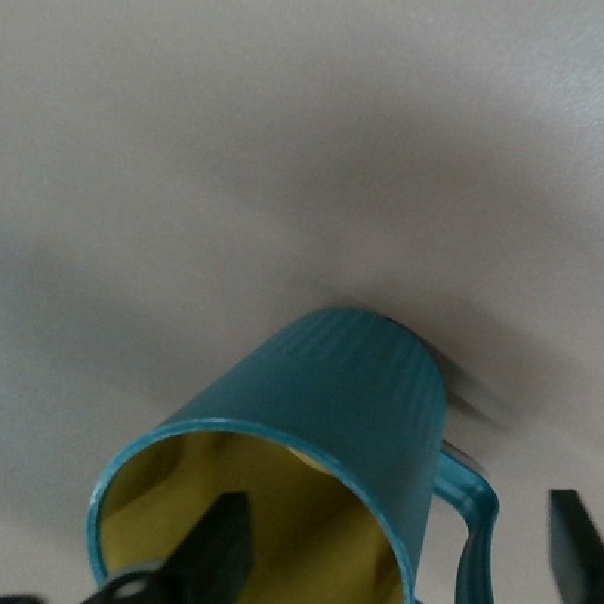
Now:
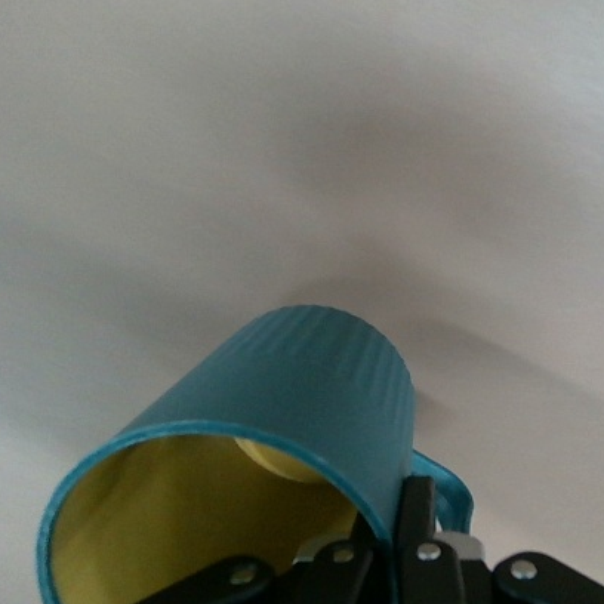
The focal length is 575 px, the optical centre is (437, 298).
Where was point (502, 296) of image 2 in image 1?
[277, 215]
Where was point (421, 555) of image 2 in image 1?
on the gripper
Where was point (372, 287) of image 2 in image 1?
[132, 198]
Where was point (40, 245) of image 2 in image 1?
out of view
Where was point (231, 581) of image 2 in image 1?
on the gripper
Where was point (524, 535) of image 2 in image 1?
hidden
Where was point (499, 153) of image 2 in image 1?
[267, 37]
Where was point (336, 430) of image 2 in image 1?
moved
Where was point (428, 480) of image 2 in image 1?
on the gripper
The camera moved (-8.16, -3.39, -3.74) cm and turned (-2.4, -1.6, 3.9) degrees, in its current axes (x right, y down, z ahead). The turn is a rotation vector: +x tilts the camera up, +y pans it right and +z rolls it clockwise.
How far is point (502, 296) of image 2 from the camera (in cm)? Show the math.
Match in image 1: (277, 215)
Lens distortion: small
Without the rotation = (277, 215) rotated by (2.4, 1.6, -3.9) degrees = (287, 202)
Parallax in x = 287 - 502 = -215 px
Pixels from centre = 287 - 437 = -150 px
Depth = (focal length * move right - pixels from centre * move ahead) / parallax = (575 * (-8.16) - (-150) * (-3.74)) / (-215) = (-4692 - 561) / (-215) = -5253 / (-215) = 24.4 cm
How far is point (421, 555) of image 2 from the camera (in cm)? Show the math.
Match in image 1: it moves with the camera, so can't triangulate
Depth ~ 11.6 cm
